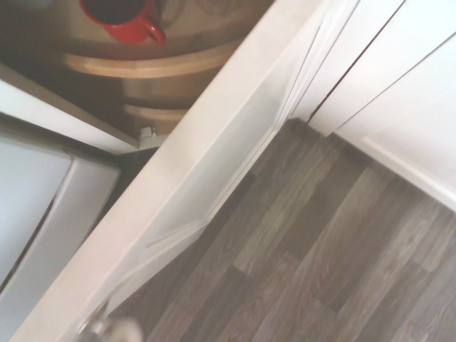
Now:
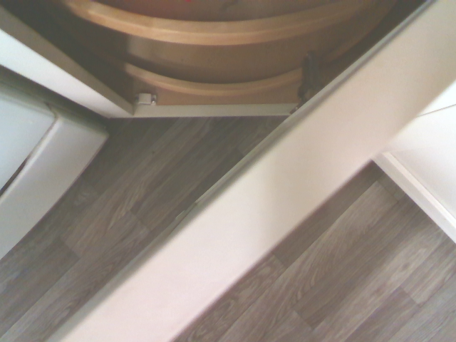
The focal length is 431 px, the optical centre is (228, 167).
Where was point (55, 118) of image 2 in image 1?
[72, 160]
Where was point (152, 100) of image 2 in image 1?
[152, 132]
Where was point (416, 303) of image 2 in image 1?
[428, 271]
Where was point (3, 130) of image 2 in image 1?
[32, 175]
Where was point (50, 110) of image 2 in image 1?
[67, 153]
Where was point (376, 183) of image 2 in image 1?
[367, 168]
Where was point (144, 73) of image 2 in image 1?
[141, 109]
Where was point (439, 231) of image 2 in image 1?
[434, 201]
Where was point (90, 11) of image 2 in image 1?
[85, 65]
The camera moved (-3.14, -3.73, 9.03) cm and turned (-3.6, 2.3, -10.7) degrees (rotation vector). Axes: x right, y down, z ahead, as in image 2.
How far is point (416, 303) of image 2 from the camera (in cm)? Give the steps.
Match in image 1: (428, 271)
Lens distortion: small
Without the rotation = (428, 271) rotated by (3.6, -2.3, 10.7) degrees = (385, 274)
Shift in x = 385 - 416 = -31 px
Pixels from centre = 385 - 228 = 157 px
Depth = (focal length * move right - pixels from centre * move ahead) / shift = (431 * (-3.14) - 157 * 9.03) / (-31) = (-1353.34 - 1417.71) / (-31) = -2771.05 / (-31) = 89.4 cm
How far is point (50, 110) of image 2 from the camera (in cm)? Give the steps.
Match in image 1: (67, 153)
Lens distortion: small
Without the rotation = (67, 153) rotated by (3.6, -2.3, 10.7) degrees = (54, 94)
Shift in y = 94 - 110 = -16 px
Pixels from centre = 94 - 167 = -73 px
Depth = (focal length * move down - pixels from centre * move ahead) / shift = (431 * (-3.73) - (-73) * 9.03) / (-16) = (-1607.63 - (-659.19)) / (-16) = -948.44 / (-16) = 59.3 cm
